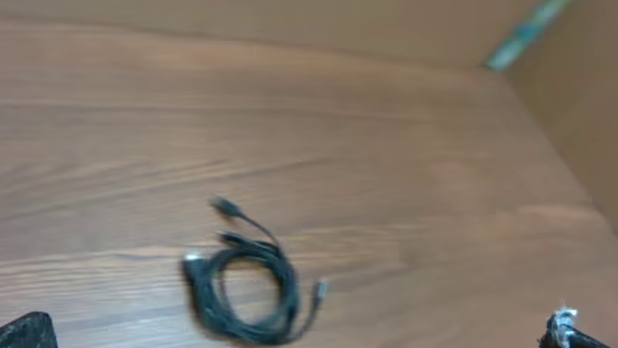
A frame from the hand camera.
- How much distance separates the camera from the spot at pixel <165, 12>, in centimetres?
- around 75.4 cm
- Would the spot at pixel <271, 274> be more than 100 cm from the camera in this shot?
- no
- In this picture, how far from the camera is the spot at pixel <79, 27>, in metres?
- around 0.707 m
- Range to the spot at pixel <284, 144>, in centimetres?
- around 73.9 cm
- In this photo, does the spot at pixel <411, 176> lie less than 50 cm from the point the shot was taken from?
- no
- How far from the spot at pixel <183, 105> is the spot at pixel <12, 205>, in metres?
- around 0.265 m
